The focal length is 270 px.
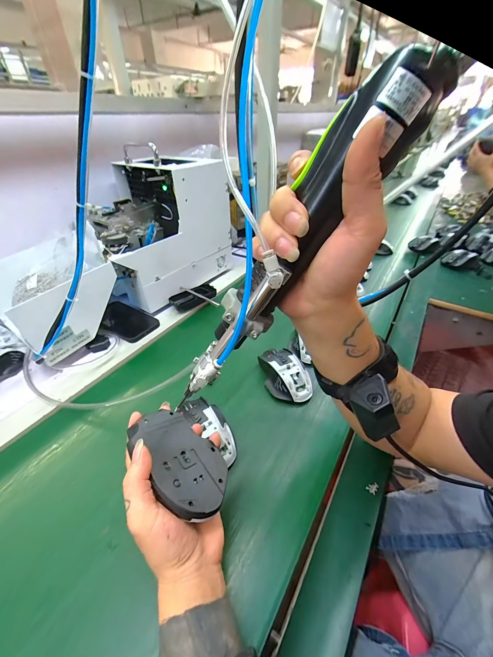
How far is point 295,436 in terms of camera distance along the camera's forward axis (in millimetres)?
407

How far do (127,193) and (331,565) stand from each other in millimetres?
802

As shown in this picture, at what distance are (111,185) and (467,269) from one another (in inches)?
39.21

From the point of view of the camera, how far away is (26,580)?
28.0 centimetres

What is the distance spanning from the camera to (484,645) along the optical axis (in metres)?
0.305

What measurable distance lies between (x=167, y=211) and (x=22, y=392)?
1.520 feet

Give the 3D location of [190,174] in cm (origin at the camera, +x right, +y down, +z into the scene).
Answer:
(-11.7, -32.1, 55.9)

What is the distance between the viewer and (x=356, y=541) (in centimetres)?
28.8

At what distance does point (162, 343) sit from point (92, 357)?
14.3 centimetres

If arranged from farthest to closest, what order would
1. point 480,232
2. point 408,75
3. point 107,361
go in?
1. point 480,232
2. point 107,361
3. point 408,75

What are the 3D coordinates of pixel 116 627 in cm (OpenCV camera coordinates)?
(-12.2, 28.0, 25.1)

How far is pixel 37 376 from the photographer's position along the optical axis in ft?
1.601

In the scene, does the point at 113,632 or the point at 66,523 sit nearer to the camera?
the point at 113,632

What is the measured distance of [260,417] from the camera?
0.423 m

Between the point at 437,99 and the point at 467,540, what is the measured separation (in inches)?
20.14

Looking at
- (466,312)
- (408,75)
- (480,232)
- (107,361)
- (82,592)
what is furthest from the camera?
(480,232)

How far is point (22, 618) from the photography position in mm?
258

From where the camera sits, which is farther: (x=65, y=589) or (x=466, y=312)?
(x=466, y=312)

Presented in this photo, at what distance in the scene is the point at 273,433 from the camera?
0.409 metres

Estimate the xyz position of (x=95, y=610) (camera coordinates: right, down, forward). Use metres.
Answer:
(-0.146, 0.272, 0.258)

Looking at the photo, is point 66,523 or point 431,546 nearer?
point 66,523

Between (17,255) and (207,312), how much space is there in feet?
1.259

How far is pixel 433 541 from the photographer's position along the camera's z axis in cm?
38.9
